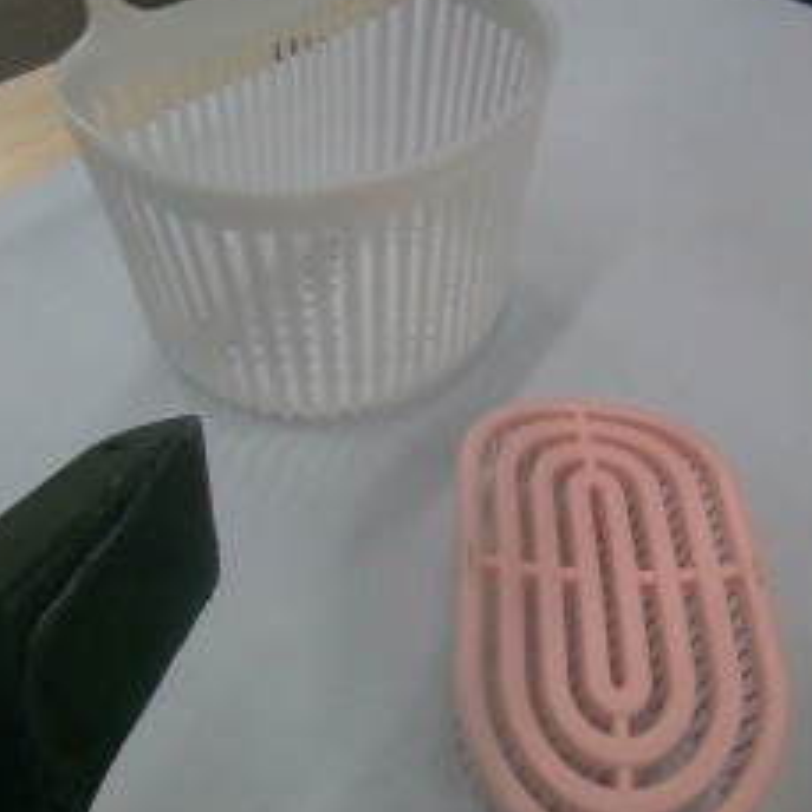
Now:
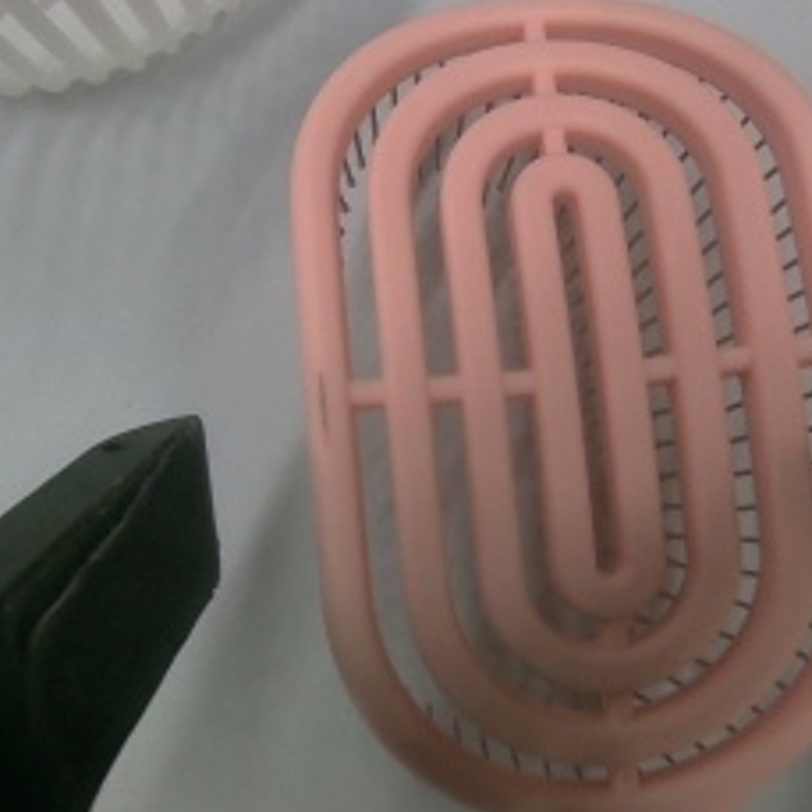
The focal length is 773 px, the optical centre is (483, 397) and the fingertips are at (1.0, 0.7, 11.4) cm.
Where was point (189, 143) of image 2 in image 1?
[371, 457]
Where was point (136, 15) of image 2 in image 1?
[349, 386]
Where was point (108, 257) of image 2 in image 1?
[314, 510]
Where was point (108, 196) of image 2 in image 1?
[319, 478]
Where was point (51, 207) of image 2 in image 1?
[285, 479]
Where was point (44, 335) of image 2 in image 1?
[266, 549]
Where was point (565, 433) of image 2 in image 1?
[594, 605]
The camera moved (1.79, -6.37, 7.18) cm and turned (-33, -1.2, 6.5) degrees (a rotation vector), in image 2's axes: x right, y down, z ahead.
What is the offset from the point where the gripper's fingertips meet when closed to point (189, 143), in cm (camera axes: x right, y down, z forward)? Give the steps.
Same point in image 1: (371, 457)
Lens distortion: small
With the camera's turn undone = (371, 457) rotated by (33, 1.2, -6.5) degrees = (355, -8)
Disparity in x = 355 - 189 = 166 px
Pixels from centre = 355 - 483 = -128 px
Depth = (focal length · move right - pixels from centre · move ahead) / disparity = (773 · 1.79 - (-128) · 7.18) / 166 = (1383.67 - (-919.04)) / 166 = 2302.71 / 166 = 13.9 cm
Right of the camera = (x - centre x) · depth / focal length = (189 - 483) · 13.9 / 773 = -5.3 cm
Down from the camera = (y - centre y) · depth / focal length = (143 - 397) · 13.9 / 773 = -4.6 cm
Offset = (right, down, depth) - fingertips = (-5.3, -4.6, 13.9) - (1.0, 0.7, 11.4) = (-6.3, -5.3, 2.5) cm
Would the fingertips close on that exact spot? no
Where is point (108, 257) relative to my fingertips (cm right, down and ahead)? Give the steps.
Same point in image 1: (314, 510)
Lens distortion: small
With the camera's turn undone = (314, 510) rotated by (33, 1.2, -6.5) degrees = (306, 64)
Disparity in x = 306 - 108 = 198 px
Pixels from centre = 306 - 483 = -177 px
Depth = (focal length · move right - pixels from centre · move ahead) / disparity = (773 · 1.79 - (-177) · 7.18) / 198 = (1383.67 - (-1270.86)) / 198 = 2654.53 / 198 = 13.4 cm
Right of the camera = (x - centre x) · depth / focal length = (108 - 483) · 13.4 / 773 = -6.5 cm
Down from the camera = (y - centre y) · depth / focal length = (257 - 397) · 13.4 / 773 = -2.4 cm
Offset = (right, down, depth) - fingertips = (-6.5, -2.4, 13.4) - (1.0, 0.7, 11.4) = (-7.5, -3.1, 2.0) cm
Would the fingertips close on that exact spot? no
